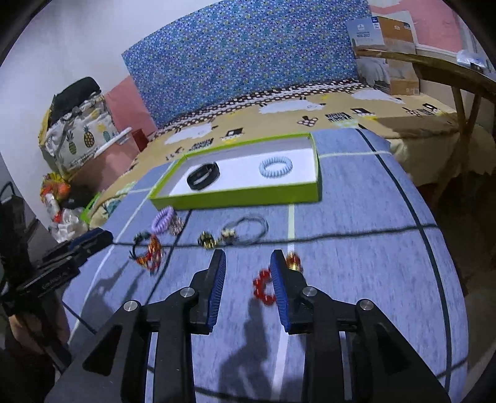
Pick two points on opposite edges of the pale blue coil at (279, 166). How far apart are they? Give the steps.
Physical size ~ 5.5 cm
Endpoints: (259, 170), (292, 164)
Apparent size = sqrt((292 - 259)**2 + (170 - 164)**2) = 34 px
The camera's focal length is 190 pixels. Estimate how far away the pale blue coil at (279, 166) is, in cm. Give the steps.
Depth = focal length * physical size / apparent size = 190 * 5.5 / 34 = 30.7 cm
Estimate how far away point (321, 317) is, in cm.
6.0
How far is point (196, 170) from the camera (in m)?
0.360
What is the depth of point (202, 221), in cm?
26.9
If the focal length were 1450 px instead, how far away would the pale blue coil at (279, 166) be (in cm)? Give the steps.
Depth = focal length * physical size / apparent size = 1450 * 5.5 / 34 = 234.6 cm
